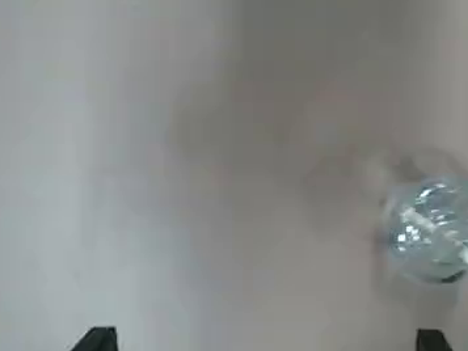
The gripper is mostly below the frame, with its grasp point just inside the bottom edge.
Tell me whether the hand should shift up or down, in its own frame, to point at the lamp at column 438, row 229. down
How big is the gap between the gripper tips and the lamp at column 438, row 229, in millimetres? about 249 millimeters
